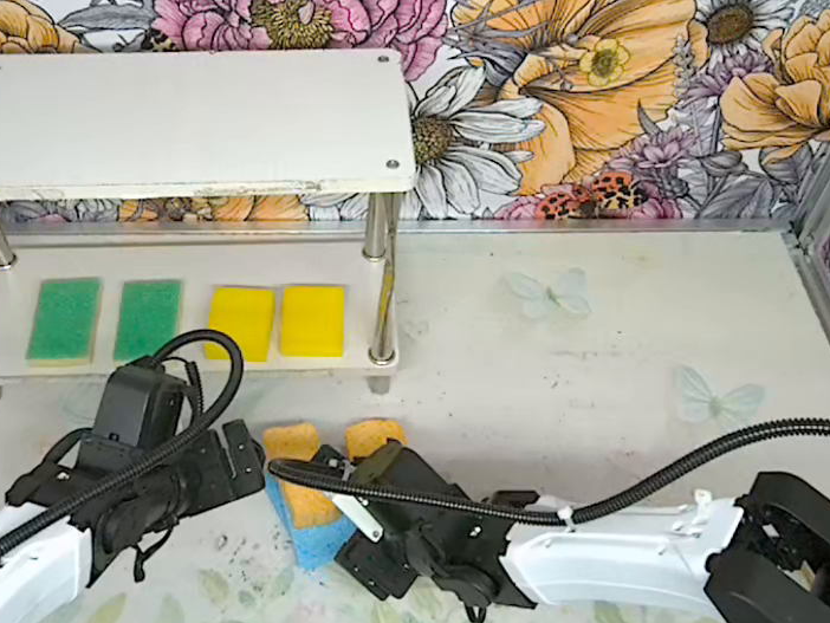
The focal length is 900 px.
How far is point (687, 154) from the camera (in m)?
1.20
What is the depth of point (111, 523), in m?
0.62
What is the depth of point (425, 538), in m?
0.73
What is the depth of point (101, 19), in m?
1.04
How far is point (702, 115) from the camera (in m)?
1.16
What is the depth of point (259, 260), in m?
1.15
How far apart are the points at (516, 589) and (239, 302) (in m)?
0.51
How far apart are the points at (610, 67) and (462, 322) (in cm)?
36.2
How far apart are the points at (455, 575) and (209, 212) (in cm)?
74.5
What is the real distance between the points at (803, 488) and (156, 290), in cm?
74.4
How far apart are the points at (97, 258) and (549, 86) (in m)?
0.61
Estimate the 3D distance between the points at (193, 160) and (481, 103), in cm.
46.0
